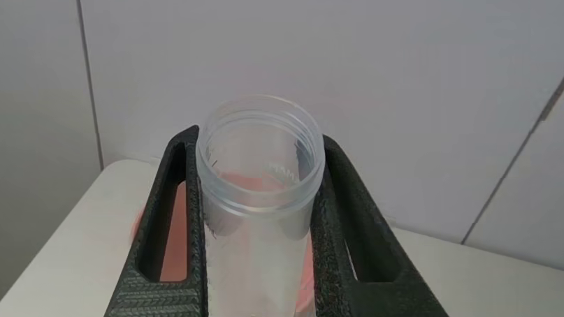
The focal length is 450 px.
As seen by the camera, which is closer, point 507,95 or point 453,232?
point 507,95

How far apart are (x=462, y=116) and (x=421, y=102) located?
0.035m

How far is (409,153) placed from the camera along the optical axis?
0.435m

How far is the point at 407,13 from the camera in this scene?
0.355 meters

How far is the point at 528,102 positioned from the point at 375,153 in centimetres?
12.5

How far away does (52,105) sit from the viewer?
1.536 ft

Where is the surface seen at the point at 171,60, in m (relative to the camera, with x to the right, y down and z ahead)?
(-0.104, -0.092, 0.411)

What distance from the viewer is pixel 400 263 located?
8.5 cm

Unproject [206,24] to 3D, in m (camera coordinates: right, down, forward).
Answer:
(-0.066, -0.116, 0.384)

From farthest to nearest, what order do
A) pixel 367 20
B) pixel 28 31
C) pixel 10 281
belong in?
pixel 10 281
pixel 28 31
pixel 367 20

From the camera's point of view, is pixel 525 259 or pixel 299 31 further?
pixel 525 259

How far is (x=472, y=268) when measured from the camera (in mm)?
460

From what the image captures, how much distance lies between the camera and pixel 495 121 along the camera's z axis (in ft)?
1.310

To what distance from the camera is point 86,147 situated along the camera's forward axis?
50.3cm

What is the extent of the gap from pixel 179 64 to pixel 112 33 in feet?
0.226

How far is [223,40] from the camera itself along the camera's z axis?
392 millimetres

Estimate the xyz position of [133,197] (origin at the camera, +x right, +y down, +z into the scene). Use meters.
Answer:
(-0.161, 0.042, 0.469)

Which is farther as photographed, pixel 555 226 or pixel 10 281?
pixel 10 281

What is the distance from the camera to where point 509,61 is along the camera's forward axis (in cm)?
36.6

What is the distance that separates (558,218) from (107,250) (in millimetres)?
417

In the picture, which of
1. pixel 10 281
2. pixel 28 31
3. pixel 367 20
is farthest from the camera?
pixel 10 281

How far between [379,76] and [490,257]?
0.221 metres

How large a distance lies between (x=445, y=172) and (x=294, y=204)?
363mm
